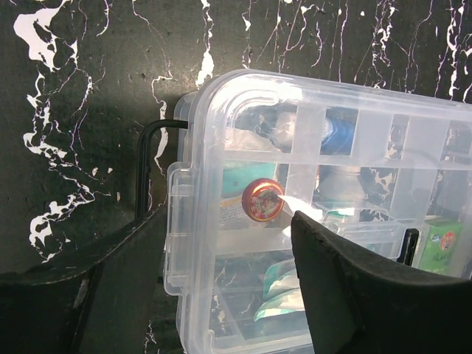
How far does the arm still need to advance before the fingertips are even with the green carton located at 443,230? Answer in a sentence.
The remaining forward travel before the fingers are even with the green carton located at 443,230 is 0.020 m.

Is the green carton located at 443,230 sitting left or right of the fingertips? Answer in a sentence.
With the gripper as reference, the green carton located at 443,230 sits to the right.

